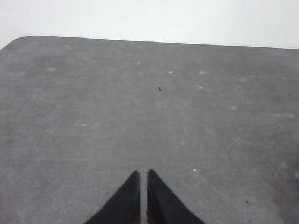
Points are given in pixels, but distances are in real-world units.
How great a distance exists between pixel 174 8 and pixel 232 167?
48.8 cm

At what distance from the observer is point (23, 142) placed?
331 millimetres

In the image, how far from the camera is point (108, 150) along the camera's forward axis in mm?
330

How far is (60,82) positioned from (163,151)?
0.250m

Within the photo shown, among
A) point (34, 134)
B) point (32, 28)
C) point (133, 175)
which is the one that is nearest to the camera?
point (133, 175)

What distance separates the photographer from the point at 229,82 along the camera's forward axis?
0.530 m

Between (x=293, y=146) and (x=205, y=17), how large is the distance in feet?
1.449

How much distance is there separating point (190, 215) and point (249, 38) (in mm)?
731

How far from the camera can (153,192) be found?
98 millimetres

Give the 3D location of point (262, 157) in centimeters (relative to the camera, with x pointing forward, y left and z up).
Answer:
(33.9, -14.1, -5.6)

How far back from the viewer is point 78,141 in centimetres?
33.9

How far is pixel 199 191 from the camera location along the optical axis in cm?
28.3

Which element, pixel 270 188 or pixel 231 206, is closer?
pixel 231 206

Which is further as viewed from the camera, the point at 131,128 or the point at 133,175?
the point at 131,128

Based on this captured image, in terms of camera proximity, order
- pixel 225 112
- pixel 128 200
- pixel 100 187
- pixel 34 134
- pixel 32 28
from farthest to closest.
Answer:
pixel 32 28 > pixel 225 112 > pixel 34 134 > pixel 100 187 > pixel 128 200

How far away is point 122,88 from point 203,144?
0.627 feet

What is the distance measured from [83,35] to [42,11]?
11.2 cm

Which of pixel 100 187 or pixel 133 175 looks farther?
pixel 100 187

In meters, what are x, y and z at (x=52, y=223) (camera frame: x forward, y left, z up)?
(0.239, 0.086, -0.100)

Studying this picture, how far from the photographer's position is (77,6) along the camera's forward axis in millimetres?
667

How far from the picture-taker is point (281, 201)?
0.918 ft

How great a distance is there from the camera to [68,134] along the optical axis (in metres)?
0.352

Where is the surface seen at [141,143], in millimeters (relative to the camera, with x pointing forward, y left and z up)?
(345, 10, -41)
